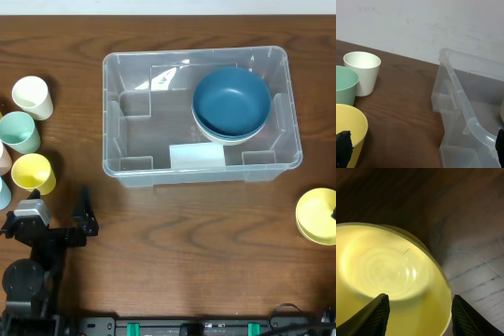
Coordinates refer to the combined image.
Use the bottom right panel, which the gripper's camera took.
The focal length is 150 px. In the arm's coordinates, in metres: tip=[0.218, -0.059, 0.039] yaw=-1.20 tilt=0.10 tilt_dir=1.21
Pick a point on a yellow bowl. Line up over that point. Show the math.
Yellow bowl: at (340, 270)
Where the gripper would land: (422, 271)
Error right in the picture ≈ -0.077 m
Error up in the picture ≈ -0.002 m
Picture right, in the arm's axes = (cos(yaw), sin(yaw)) = (cos(-1.20), sin(-1.20)) = (0.362, -0.932)
Picture up, in the arm's axes = (-sin(yaw), cos(yaw)) = (0.932, 0.362)
Move = error right × picture right + error up × picture up = -0.077 × (0.362, -0.932) + (-0.002) × (0.932, 0.362) = (-0.030, 0.071) m
Goal = tip + move = (0.218, -0.059) + (-0.030, 0.071) = (0.188, 0.012) m
Length of the move = √((-0.030)² + 0.071²) = 0.077 m
Lined up already (within 0.02 m)? 0.077 ≥ 0.02, so no
